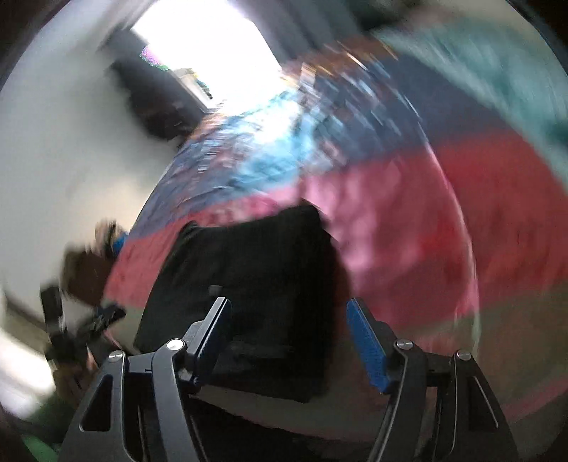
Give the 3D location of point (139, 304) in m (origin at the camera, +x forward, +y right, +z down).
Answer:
(0.464, -0.381, 0.156)

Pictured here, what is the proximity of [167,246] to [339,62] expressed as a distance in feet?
3.538

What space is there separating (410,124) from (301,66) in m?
1.115

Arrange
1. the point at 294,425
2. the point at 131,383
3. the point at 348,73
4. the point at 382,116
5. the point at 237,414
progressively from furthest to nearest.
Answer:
the point at 348,73
the point at 382,116
the point at 237,414
the point at 294,425
the point at 131,383

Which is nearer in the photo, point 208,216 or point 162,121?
point 208,216

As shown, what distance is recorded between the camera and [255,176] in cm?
48.1

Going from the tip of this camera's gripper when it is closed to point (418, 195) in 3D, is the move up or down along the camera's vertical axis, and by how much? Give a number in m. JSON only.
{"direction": "up", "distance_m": 0.101}

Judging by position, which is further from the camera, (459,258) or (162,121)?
(162,121)

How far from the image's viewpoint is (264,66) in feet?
6.900

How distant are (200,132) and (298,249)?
1277 mm

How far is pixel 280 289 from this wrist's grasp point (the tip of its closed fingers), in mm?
99

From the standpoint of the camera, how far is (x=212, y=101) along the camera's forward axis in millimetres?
2571

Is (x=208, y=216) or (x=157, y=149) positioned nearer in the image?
(x=208, y=216)

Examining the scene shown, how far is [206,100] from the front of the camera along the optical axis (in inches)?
94.22

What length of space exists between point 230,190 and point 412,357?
50.6cm

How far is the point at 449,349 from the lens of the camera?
144 mm

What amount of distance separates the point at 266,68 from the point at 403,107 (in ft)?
8.753

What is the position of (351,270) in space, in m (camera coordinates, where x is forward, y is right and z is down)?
(0.244, 0.075, 0.030)

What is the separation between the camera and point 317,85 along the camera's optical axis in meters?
0.665

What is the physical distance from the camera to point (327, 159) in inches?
15.24

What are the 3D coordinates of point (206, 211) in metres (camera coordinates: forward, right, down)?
(0.512, -0.196, -0.082)

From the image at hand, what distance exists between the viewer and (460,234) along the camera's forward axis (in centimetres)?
19.1

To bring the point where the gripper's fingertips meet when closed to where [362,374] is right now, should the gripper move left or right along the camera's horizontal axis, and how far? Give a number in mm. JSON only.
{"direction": "right", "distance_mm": 72}

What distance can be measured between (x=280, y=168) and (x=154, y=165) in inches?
96.41

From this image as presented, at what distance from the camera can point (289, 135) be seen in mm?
514

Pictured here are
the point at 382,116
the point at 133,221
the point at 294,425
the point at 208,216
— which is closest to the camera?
the point at 294,425

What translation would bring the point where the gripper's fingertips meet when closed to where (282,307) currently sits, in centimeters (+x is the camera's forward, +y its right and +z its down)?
(8.7, -0.4, 2.7)
